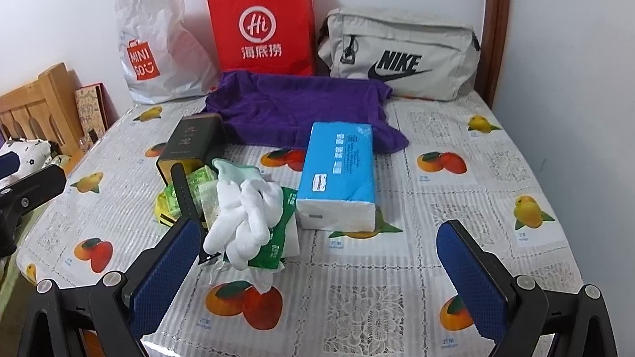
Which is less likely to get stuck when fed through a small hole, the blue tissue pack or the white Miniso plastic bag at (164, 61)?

The blue tissue pack.

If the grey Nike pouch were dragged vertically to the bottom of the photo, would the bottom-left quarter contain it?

No.

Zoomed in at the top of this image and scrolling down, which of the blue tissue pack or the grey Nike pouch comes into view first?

The grey Nike pouch.

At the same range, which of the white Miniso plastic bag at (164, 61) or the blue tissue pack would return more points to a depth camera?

The white Miniso plastic bag.

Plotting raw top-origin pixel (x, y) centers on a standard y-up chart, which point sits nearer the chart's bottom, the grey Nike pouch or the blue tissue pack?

The grey Nike pouch.

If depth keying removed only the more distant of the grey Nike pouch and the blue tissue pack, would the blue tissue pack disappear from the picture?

No.

